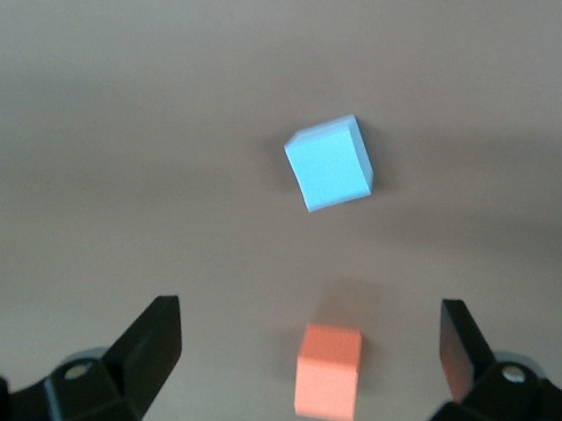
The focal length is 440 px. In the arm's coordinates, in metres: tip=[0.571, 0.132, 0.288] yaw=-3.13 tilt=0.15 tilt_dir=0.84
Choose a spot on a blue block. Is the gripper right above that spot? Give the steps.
Blue block: at (326, 152)
Where the gripper would land: (354, 160)
Error right in the picture: about -0.024 m
Error up in the picture: about 0.006 m
Picture right, in the arm's axes = (cos(yaw), sin(yaw)) = (cos(-3.13), sin(-3.13)) = (-1.000, -0.012)
Picture up, in the arm's axes = (-sin(yaw), cos(yaw)) = (0.012, -1.000)
Move = error right * picture right + error up * picture up = -0.024 * (-1.000, -0.012) + 0.006 * (0.012, -1.000) = (0.024, -0.006) m
Goal = tip + move = (0.571, 0.132) + (0.024, -0.006) = (0.595, 0.126) m
Distance to move = sqrt(0.024^2 + (-0.006)^2) = 0.025 m
Lined up (within 0.02 m)? 0.025 >= 0.02, so no
